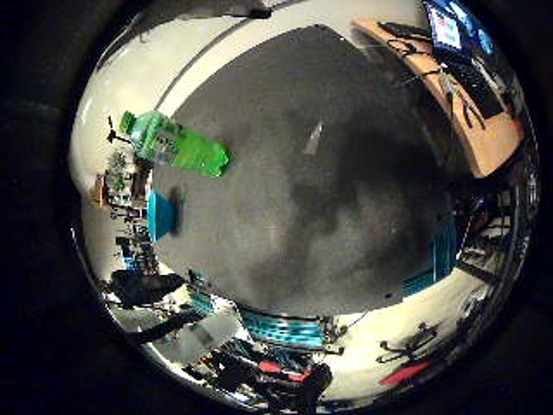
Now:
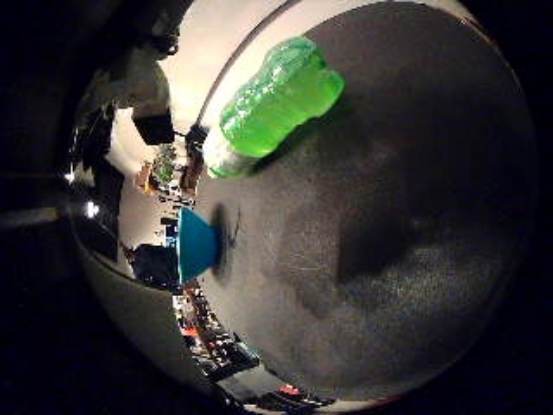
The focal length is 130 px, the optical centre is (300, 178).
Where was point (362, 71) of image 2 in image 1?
[232, 114]
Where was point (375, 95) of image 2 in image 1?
[230, 128]
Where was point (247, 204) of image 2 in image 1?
[190, 178]
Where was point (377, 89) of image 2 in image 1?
[232, 125]
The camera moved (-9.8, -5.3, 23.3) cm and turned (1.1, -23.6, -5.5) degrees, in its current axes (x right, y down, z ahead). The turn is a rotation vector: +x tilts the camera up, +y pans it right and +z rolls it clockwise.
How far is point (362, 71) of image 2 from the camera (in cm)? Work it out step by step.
In image 1: (232, 114)
Lens distortion: too large to triangulate
Depth ≈ 10.8 cm
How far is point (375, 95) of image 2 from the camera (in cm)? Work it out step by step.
In image 1: (230, 128)
Lens distortion: too large to triangulate
Depth ≈ 9.2 cm
